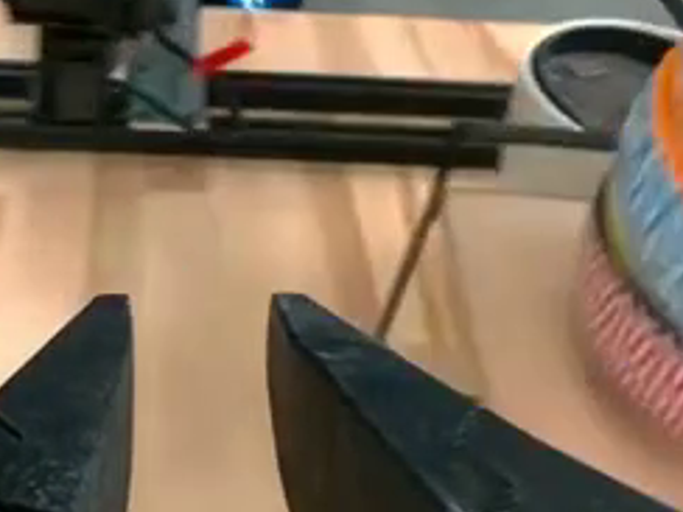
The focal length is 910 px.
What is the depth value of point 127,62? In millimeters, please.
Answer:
Looks like 562 millimeters.
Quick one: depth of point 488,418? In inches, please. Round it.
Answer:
Its depth is about 3 inches.
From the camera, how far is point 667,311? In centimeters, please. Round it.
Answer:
The camera is 27 centimeters from point 667,311.
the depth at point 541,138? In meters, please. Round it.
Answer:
That's 0.46 meters.
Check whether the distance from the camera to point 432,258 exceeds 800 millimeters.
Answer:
no
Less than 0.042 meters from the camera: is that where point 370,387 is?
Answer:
no
